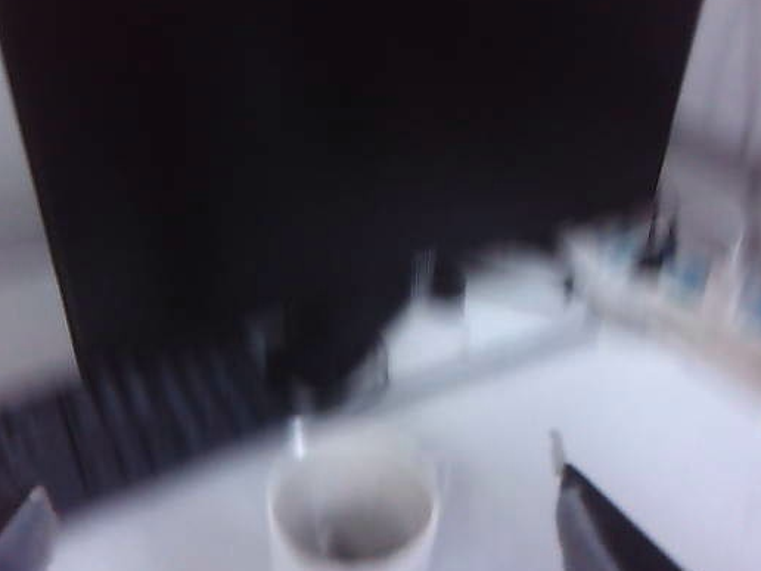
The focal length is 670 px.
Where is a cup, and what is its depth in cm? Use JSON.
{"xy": [353, 506], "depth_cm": 38.3}
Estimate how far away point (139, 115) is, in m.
0.393
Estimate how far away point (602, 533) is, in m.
0.086
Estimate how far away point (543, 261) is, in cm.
73.7
